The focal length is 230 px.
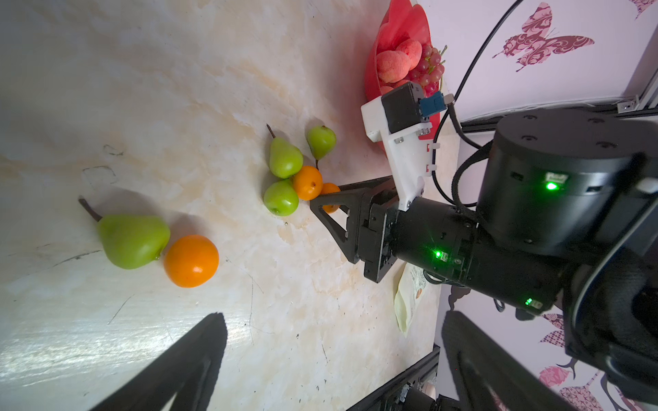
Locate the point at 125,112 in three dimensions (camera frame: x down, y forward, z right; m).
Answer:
(-0.048, 0.141, -0.127)

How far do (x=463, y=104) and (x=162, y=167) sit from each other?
891mm

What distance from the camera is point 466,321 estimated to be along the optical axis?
82mm

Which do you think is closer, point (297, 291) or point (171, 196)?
point (171, 196)

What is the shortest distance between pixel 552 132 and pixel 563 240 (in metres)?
0.056

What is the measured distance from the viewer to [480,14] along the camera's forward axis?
0.519m

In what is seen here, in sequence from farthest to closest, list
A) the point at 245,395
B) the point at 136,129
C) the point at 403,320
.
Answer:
the point at 403,320 → the point at 245,395 → the point at 136,129

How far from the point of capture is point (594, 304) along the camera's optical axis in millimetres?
129

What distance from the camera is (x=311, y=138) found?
0.802ft

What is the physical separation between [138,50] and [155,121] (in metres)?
0.040

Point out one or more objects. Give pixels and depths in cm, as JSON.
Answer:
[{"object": "lone orange", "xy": [191, 260], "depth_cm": 14.8}, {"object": "lone pear", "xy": [134, 240], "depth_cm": 12.6}]

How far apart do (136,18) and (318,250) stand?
242 mm

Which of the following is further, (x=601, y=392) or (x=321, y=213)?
(x=601, y=392)

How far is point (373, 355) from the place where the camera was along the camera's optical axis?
1.337 feet

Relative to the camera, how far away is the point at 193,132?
17.0cm

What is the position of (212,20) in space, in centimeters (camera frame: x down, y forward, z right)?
(-12.6, 17.6, -9.2)

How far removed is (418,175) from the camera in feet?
0.638

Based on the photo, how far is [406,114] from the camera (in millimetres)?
178
